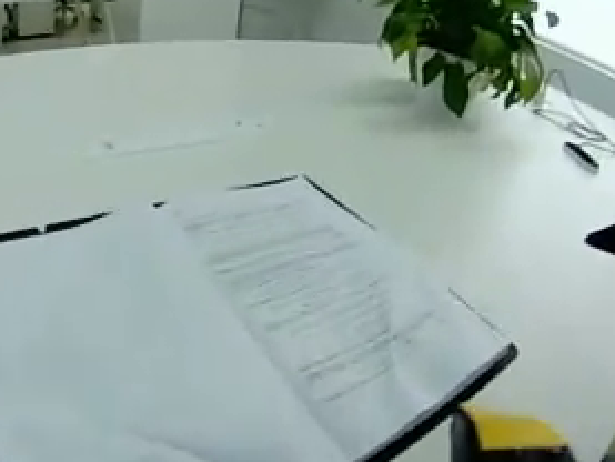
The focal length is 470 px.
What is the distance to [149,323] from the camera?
1.005 ft

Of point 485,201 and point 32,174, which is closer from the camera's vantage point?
point 32,174

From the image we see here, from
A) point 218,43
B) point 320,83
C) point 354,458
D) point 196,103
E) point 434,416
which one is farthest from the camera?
point 218,43

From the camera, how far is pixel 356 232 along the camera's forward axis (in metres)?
0.451

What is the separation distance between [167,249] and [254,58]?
30.69 inches

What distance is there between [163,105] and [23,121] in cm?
21.8

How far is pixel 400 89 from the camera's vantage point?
40.27 inches

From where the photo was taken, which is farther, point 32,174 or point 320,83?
point 320,83

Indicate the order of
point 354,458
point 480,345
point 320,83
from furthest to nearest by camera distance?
point 320,83 → point 480,345 → point 354,458

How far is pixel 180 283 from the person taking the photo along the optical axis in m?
0.344

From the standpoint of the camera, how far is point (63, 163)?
18.82 inches

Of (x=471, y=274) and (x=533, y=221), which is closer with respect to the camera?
(x=471, y=274)

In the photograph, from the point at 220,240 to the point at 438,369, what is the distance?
0.684ft

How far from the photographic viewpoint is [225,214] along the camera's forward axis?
0.429 meters

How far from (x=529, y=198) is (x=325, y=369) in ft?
1.624

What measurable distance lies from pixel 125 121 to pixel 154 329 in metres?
0.405

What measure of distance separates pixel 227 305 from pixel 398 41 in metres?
0.745

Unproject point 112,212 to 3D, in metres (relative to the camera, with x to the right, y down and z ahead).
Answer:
(-0.183, -0.017, 0.414)

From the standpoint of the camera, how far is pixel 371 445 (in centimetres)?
25.9

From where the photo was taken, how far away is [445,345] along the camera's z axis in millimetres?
341

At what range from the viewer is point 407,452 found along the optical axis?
27.1 centimetres

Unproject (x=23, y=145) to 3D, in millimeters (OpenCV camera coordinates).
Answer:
(-350, -106, 497)

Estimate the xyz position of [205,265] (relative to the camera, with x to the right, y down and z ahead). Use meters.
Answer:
(-0.081, 0.028, 0.367)
